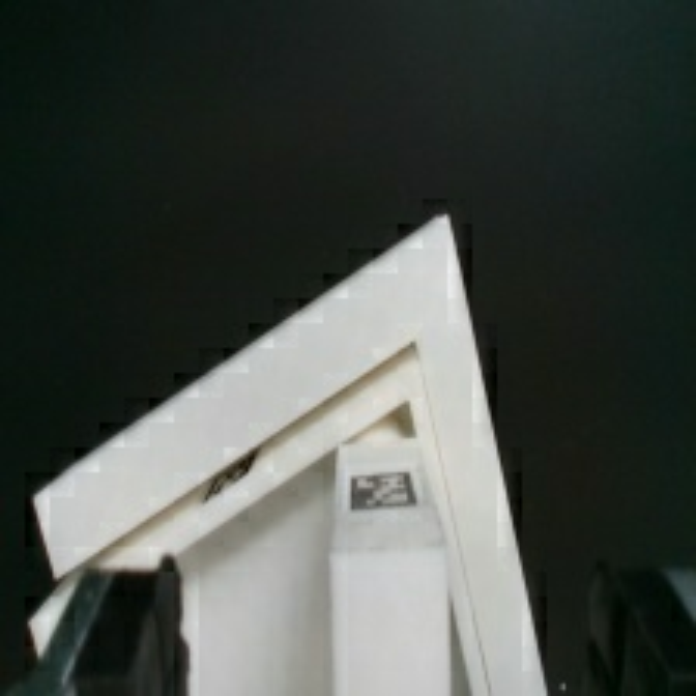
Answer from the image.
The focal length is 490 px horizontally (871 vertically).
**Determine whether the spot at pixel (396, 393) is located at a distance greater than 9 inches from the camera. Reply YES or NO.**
NO

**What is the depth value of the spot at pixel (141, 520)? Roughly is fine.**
7 inches

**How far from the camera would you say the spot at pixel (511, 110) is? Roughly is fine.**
8 inches

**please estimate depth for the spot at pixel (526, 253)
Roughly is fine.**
8 inches

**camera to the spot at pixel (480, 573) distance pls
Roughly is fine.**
7 inches

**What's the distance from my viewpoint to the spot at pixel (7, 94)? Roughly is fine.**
8 inches

